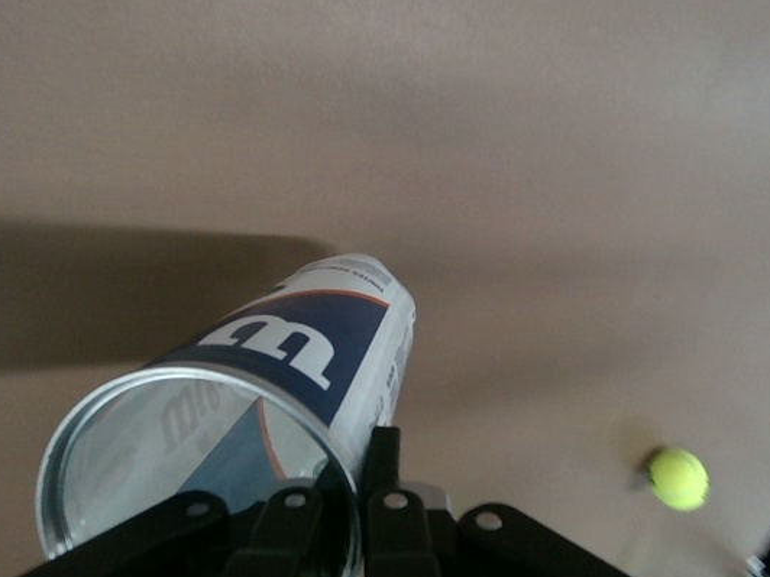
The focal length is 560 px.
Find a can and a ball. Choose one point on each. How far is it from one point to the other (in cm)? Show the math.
Can: pixel (277, 394), depth ≈ 12.8 cm
Ball: pixel (679, 479), depth ≈ 66.0 cm
Difference across the image ≈ 42.0 cm
Depth difference = 66.0 − 12.8 = 53.2 cm
Total distance = √(difference across the image² + depth difference²) = √(42.0² + 53.2²) = 67.8 cm
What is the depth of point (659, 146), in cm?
46.6
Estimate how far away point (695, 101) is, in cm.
46.8
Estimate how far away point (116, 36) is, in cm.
24.0
